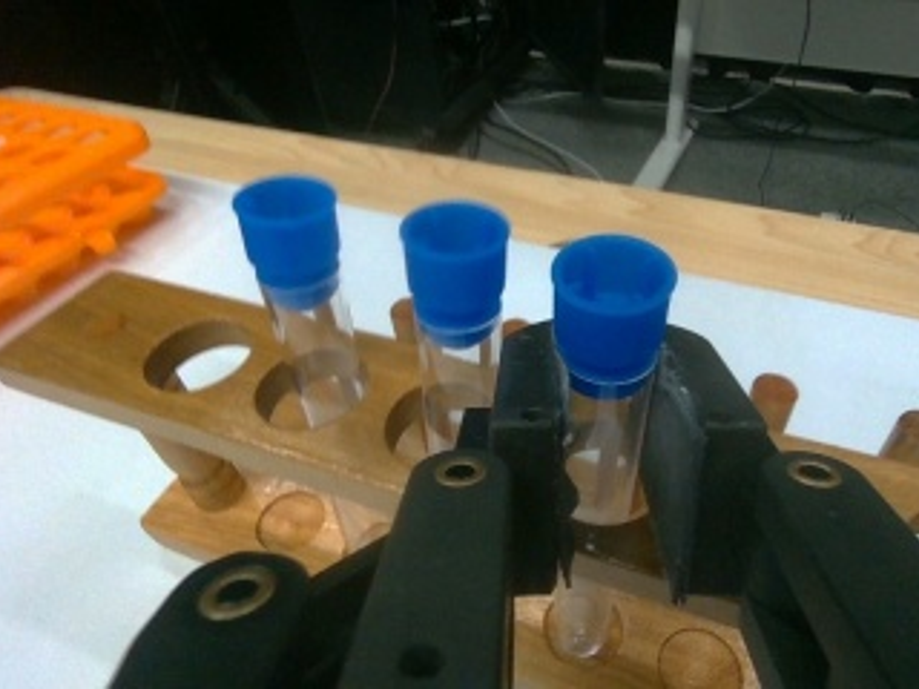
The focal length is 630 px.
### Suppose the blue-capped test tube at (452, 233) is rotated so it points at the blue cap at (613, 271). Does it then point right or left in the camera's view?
Right

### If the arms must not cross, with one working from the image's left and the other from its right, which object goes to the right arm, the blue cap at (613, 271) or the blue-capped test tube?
The blue cap

